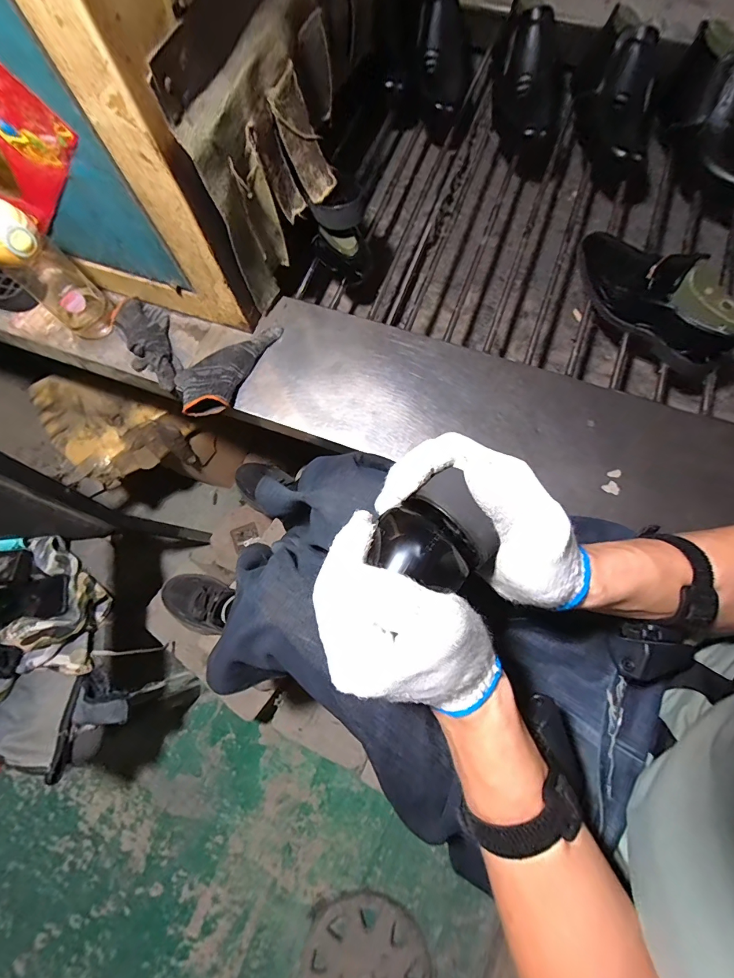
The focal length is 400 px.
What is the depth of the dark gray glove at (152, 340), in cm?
60.3
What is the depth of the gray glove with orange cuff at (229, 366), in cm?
59.1
